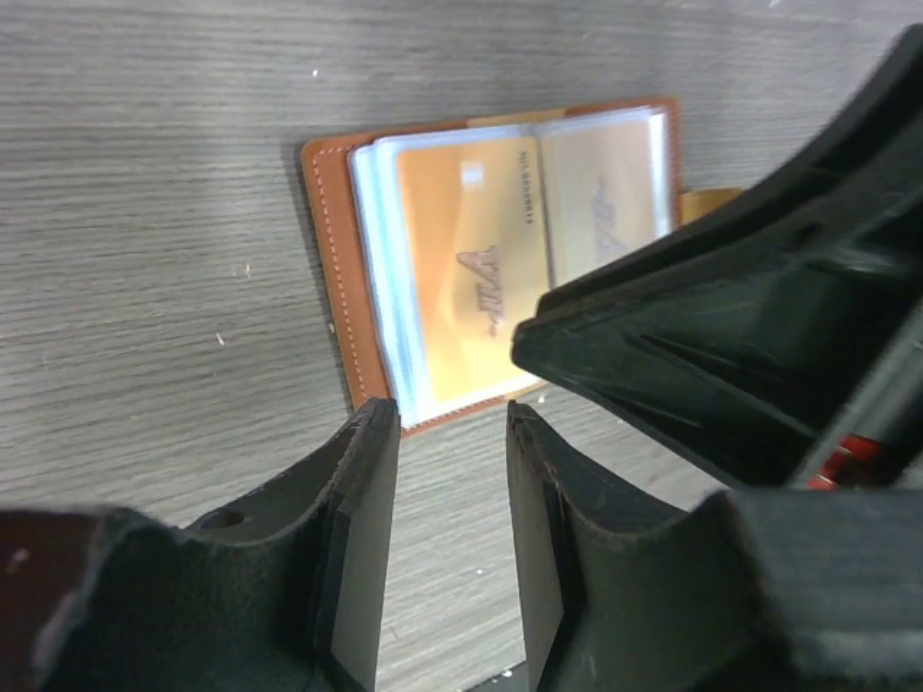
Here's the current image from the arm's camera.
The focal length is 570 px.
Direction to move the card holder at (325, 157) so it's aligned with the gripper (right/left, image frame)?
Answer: right
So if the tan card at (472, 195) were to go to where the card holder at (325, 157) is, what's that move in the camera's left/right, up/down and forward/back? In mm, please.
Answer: 45 to the left, 7 up, 16 back
